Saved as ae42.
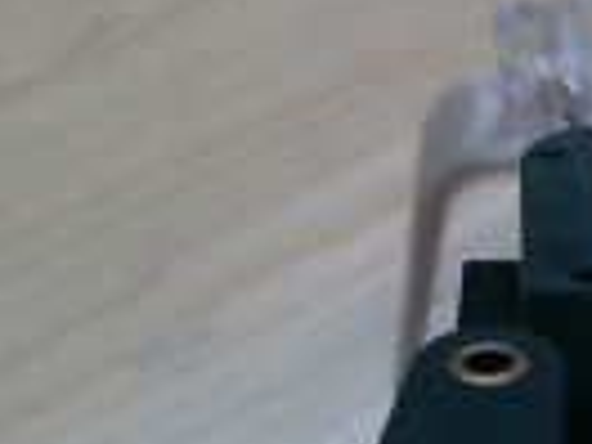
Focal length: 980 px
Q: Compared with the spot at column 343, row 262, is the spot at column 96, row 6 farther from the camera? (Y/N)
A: Y
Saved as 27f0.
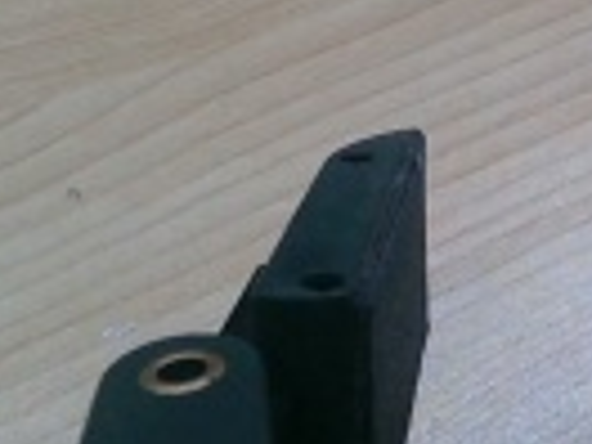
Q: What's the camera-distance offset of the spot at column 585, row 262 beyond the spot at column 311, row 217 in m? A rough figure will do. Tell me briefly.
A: 0.07 m farther.
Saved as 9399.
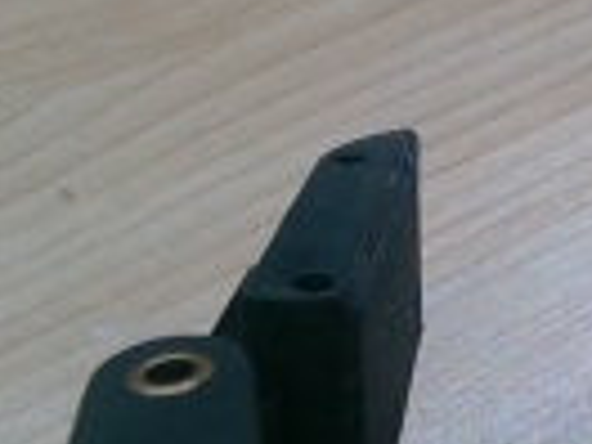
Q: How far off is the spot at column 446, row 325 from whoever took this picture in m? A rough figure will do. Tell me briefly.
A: 0.15 m from the camera.
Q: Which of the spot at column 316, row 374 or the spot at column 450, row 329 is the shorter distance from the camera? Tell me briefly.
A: Going with the spot at column 316, row 374.
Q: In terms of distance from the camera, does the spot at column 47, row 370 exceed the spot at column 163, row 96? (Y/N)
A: N
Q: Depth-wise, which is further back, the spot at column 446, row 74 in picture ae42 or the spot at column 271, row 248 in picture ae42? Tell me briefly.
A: Farther: the spot at column 446, row 74 in picture ae42
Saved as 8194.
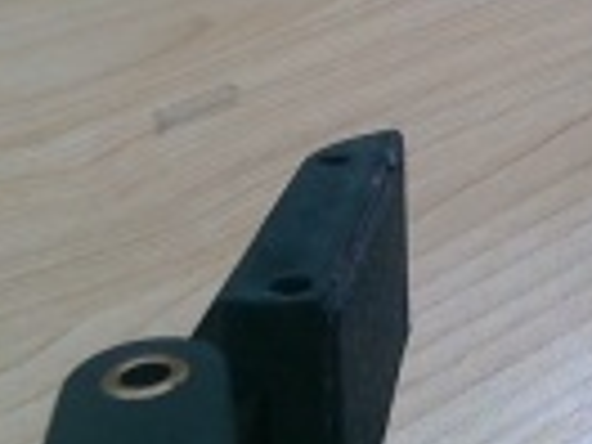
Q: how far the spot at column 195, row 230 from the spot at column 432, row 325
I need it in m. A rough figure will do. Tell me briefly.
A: 0.06 m
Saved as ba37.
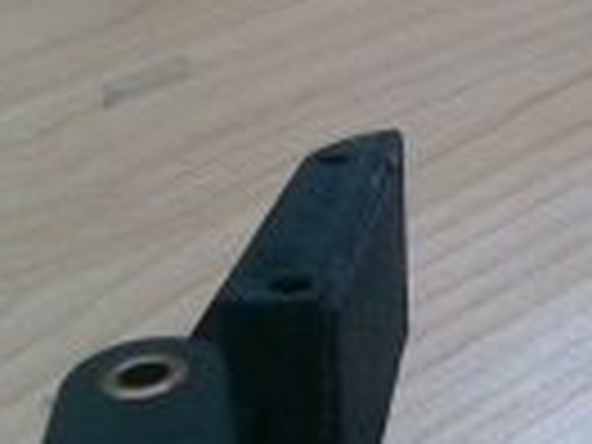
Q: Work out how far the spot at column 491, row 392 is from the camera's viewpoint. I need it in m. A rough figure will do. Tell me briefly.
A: 0.17 m or so.
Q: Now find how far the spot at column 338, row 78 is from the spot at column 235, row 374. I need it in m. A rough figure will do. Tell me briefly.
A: Straight line: 0.17 m.
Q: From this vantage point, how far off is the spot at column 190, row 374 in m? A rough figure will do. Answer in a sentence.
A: Its depth is about 0.07 m.
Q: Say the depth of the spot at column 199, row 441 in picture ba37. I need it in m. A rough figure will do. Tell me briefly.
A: Approximately 0.07 m.
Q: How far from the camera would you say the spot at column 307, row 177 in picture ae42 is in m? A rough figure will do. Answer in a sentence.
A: The camera is 0.25 m from the spot at column 307, row 177 in picture ae42.
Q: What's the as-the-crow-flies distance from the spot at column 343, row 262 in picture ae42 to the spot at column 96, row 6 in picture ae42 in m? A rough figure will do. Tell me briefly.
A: ~0.12 m
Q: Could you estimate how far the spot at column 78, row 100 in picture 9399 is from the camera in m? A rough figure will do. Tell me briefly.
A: Roughly 0.19 m.
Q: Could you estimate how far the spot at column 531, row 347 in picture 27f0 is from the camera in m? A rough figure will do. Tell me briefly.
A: 0.14 m, roughly.
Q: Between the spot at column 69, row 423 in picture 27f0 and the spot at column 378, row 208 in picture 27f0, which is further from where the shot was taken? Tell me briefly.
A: Looks like the spot at column 69, row 423 in picture 27f0.
